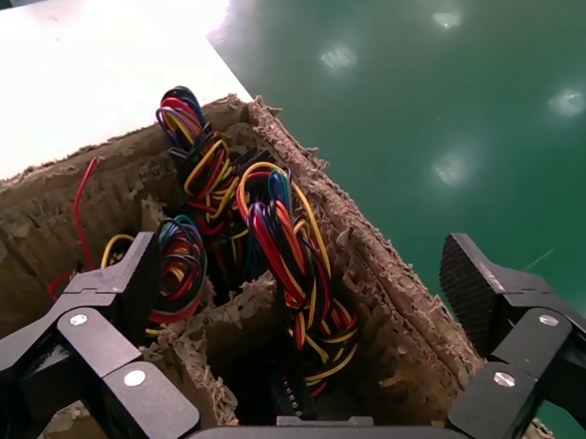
How far off is the spot at pixel (546,247) from whoever took this picture? Tell me briefly. Its depth is about 1.196 m.
Estimate how far from the lens the spot at pixel (343,235) is. Tell me briefly. I'd say 0.203 m.
If I drew a straight line from the spot at pixel (218,3) to the spot at pixel (343,235), how long would it be? Tell me briefly. Around 1.897 m, point to point.
Tell me the distance from the viewpoint to the spot at pixel (23,135). Tell me briefly. Approximately 0.574 m.
Give me the depth of the spot at pixel (218,3). Tell me briefly. Around 1.827 m.
am i right that the spot at pixel (506,53) is further from camera than the spot at pixel (95,7)
(Y/N) Y.
